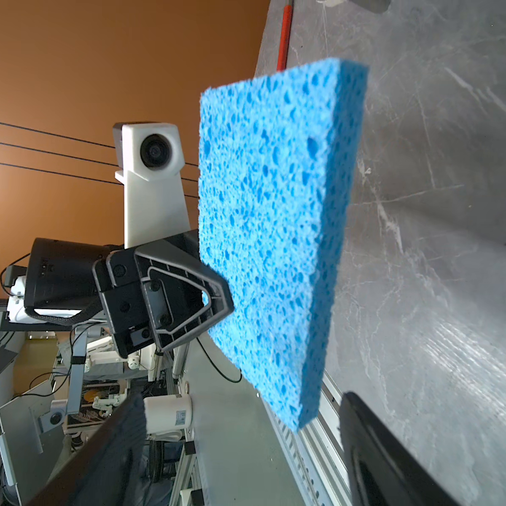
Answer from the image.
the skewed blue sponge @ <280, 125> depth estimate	10 cm
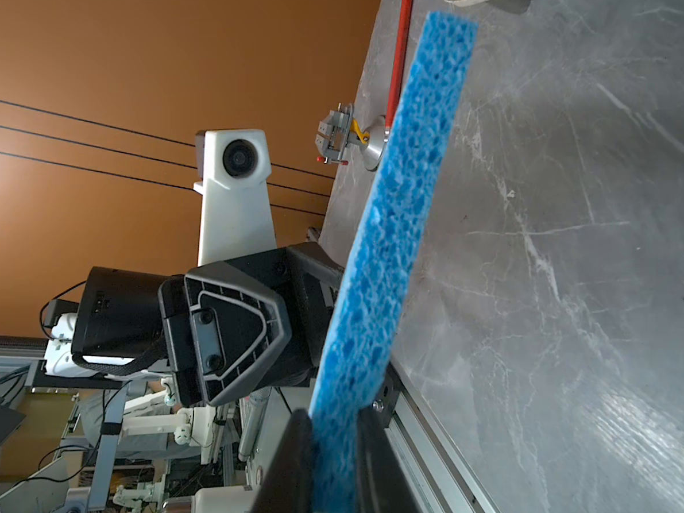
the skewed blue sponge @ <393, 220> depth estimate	10 cm
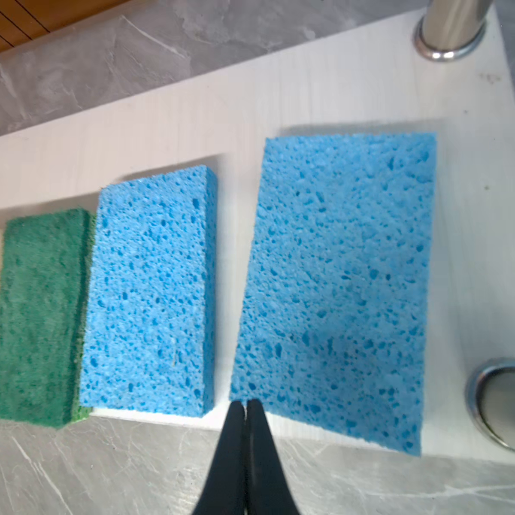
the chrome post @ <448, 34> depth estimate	14 cm
